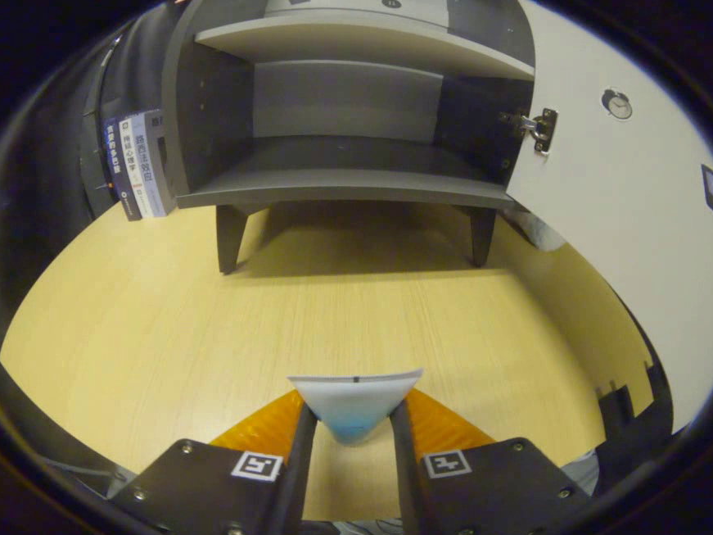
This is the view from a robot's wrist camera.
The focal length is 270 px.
1. Now determine: the point at (x=200, y=224) or the point at (x=204, y=296), which is farther from the camera?
The point at (x=200, y=224) is further.
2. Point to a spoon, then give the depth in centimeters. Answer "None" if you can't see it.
None
3. How far does the camera sit from the point at (x=428, y=265)?
Roughly 34.1 cm from the viewpoint.
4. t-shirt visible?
No
